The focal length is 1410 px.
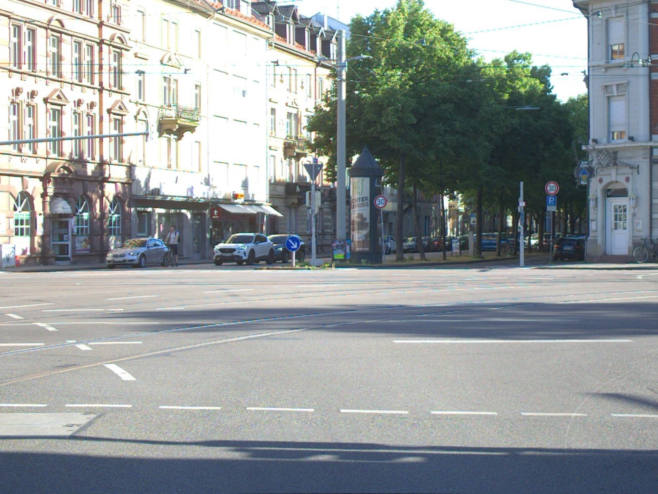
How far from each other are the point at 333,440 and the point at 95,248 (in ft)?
209

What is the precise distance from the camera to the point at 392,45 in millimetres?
68216

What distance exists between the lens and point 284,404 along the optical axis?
11.3m

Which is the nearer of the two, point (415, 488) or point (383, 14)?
point (415, 488)

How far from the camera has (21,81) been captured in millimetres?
64570

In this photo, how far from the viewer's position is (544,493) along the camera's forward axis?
7.90 meters

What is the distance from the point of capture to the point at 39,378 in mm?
12775

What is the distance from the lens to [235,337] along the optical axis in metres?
17.4

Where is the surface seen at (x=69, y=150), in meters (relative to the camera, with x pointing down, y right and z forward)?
(-4.71, -12.81, 69.57)

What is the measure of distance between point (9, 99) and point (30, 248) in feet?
23.6

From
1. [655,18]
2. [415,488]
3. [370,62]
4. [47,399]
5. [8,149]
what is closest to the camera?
[415,488]

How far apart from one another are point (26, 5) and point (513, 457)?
59.3 m

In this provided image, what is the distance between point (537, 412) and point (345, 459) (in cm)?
271

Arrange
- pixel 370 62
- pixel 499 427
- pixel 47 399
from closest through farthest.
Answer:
pixel 499 427, pixel 47 399, pixel 370 62

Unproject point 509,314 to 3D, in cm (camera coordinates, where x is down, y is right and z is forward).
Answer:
(104, 279, 2180)

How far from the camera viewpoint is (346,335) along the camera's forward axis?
17.7 metres

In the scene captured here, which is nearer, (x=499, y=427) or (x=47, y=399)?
(x=499, y=427)

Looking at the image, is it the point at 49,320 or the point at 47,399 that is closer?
the point at 47,399

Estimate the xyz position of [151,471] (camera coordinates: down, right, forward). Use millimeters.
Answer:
(1315, -1047, 8328)

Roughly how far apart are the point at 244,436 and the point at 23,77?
189 feet

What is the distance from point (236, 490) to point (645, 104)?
172 ft

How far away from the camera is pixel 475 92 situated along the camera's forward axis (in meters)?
68.9

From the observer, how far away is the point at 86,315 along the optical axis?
21.3 metres
